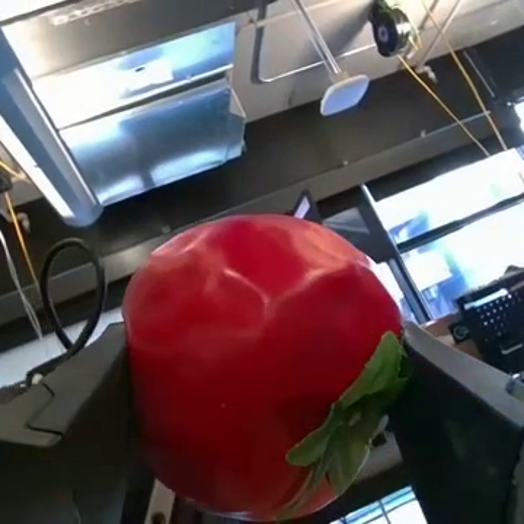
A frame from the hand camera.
<question>For my lab report, what is the width of the red tomato at (262, 312)? Roughly is fine.</question>
<answer>A gripper closing on the red tomato at (262, 312) needs an opening of about 5 cm.</answer>
